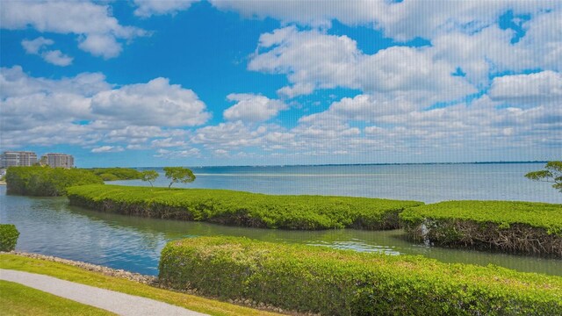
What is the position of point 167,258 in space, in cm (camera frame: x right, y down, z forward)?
(-415, 367, 1334)

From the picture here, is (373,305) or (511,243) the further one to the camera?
(511,243)

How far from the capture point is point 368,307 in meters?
9.34

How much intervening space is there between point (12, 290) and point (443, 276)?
39.6 feet

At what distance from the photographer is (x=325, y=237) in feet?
72.4

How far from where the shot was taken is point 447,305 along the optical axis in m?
8.52

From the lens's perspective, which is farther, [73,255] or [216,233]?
[216,233]

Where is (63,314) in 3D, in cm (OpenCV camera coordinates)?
(-530, 382, 891)

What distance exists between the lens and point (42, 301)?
9.88 meters

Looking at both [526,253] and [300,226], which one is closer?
[526,253]

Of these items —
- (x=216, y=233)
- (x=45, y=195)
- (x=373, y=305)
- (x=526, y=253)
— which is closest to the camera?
(x=373, y=305)

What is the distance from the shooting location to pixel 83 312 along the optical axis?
9.02m

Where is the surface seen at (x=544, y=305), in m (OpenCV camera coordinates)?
(5.69, 3.19, 7.87)

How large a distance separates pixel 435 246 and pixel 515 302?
39.5 ft

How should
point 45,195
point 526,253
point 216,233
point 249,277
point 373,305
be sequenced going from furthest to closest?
point 45,195 → point 216,233 → point 526,253 → point 249,277 → point 373,305

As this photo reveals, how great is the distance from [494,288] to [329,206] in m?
17.9

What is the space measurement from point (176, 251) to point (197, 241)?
2.90ft

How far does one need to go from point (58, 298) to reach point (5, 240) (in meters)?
12.3

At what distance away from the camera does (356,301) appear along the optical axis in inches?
373

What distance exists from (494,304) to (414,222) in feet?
41.1

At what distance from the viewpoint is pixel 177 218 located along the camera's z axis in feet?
103

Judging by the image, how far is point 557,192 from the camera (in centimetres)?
5225

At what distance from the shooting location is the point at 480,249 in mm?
18469
